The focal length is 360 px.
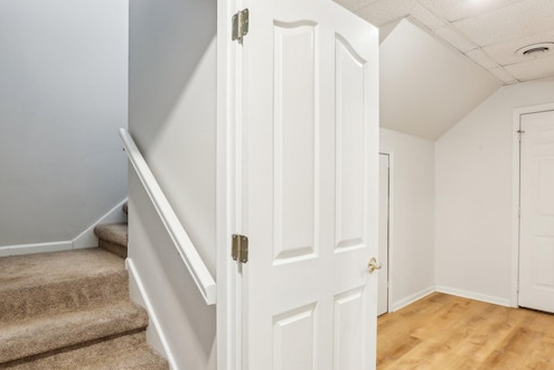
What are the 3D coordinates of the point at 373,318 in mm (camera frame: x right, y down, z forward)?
(467, 656, 1766)

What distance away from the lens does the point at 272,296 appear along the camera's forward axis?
128 cm

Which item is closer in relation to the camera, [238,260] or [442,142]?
[238,260]

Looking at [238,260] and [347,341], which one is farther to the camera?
[347,341]

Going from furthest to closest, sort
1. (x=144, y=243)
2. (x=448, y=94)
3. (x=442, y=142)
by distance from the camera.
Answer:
1. (x=442, y=142)
2. (x=448, y=94)
3. (x=144, y=243)

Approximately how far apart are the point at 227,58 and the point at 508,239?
155 inches

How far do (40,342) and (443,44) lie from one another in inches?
128

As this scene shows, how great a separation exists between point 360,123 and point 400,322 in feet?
8.08

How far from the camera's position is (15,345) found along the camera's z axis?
4.86 ft

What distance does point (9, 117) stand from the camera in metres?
2.61

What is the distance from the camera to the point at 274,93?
1297 millimetres

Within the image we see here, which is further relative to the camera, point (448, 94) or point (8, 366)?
point (448, 94)

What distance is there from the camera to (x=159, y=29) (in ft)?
5.82

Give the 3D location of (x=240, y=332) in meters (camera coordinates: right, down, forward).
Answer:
(-0.13, 0.52, 1.24)

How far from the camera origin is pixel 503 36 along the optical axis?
2.78 meters

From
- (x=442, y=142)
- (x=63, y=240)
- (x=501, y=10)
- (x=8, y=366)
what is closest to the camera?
(x=8, y=366)

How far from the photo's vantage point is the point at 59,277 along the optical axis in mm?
1927

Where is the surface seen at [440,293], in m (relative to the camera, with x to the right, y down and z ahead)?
(1.94, 1.29, 4.37)

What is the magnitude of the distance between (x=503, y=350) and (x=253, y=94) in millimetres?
2963

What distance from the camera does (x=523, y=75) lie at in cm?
369

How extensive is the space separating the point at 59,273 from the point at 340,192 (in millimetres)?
1716

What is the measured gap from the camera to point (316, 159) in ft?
4.71

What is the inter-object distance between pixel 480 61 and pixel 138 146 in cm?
300
